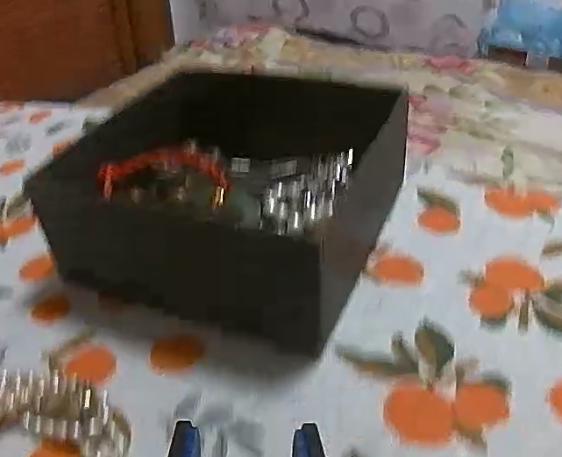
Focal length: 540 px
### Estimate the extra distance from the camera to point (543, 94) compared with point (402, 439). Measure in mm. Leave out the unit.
968

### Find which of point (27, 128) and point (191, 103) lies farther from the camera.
point (27, 128)

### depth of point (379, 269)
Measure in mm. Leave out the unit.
230

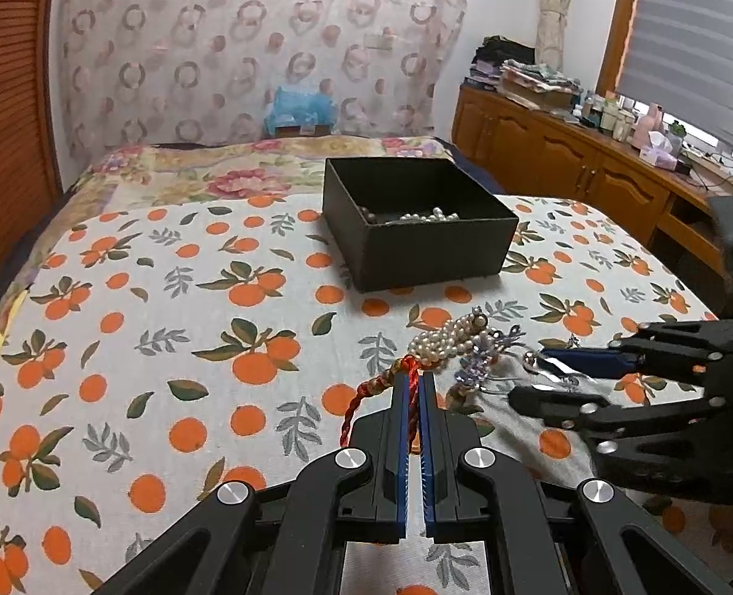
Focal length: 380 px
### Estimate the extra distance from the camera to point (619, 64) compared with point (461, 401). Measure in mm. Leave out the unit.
1185

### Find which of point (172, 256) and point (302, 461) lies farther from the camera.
point (172, 256)

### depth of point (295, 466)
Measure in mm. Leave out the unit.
170

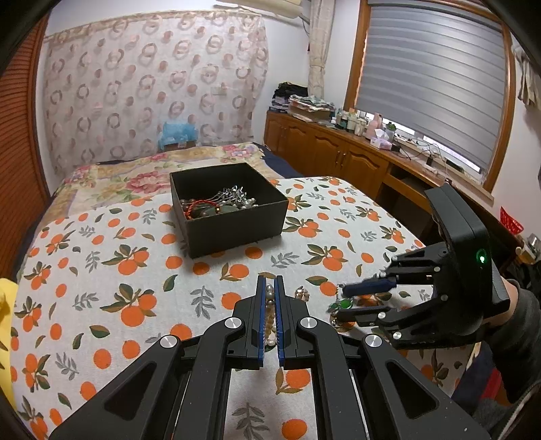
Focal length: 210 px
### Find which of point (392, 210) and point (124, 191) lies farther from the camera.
point (392, 210)

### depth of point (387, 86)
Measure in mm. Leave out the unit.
1289

